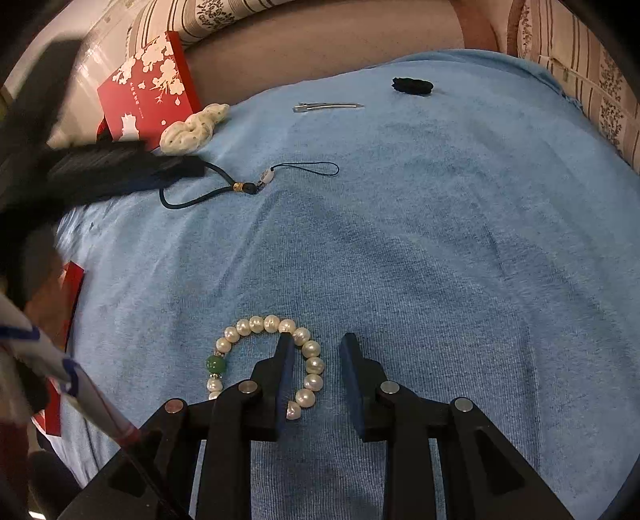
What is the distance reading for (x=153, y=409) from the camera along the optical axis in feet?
0.423

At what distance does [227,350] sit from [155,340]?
77 millimetres

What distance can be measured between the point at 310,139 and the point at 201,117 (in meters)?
0.204

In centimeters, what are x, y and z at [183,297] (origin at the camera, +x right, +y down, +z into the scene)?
(-10.2, 1.6, 17.0)

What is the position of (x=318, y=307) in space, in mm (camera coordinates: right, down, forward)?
(1, 17, 135)

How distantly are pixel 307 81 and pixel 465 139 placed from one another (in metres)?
0.331

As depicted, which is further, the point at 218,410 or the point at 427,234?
the point at 427,234

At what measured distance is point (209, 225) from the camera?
196 millimetres

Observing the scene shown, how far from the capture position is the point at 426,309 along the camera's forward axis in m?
0.116

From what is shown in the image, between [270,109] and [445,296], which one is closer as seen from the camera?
[445,296]

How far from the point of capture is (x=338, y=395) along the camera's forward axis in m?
0.110

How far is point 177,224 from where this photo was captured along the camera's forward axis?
214mm

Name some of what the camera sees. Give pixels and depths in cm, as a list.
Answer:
- black scrunchie (412, 86): 19.7 cm
- cream scrunchie (192, 128): 29.2 cm
- silver hair clip (328, 107): 24.0 cm

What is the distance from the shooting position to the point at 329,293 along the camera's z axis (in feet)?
0.450

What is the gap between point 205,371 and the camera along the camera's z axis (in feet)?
0.443

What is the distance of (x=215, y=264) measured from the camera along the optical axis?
0.174 metres

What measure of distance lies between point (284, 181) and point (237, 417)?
17.4cm
